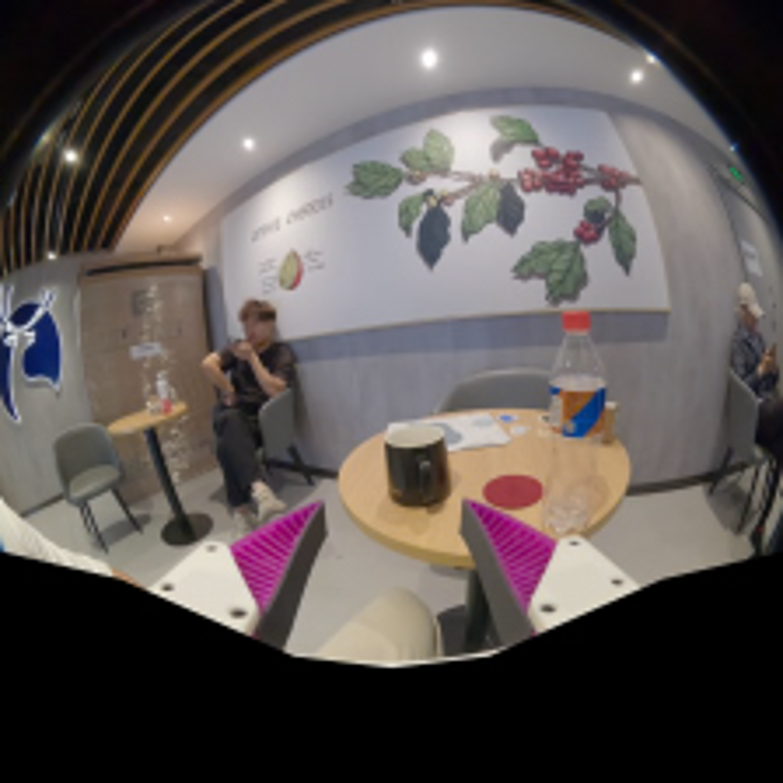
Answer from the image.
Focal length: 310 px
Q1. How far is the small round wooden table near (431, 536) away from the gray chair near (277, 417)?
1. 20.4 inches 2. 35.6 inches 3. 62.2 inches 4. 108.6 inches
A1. 3

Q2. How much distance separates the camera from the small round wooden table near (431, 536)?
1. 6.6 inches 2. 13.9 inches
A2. 2

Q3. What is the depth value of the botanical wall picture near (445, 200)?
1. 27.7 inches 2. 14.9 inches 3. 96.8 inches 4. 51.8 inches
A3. 4

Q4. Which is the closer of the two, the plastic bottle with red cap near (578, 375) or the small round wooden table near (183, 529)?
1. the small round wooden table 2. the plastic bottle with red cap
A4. 2

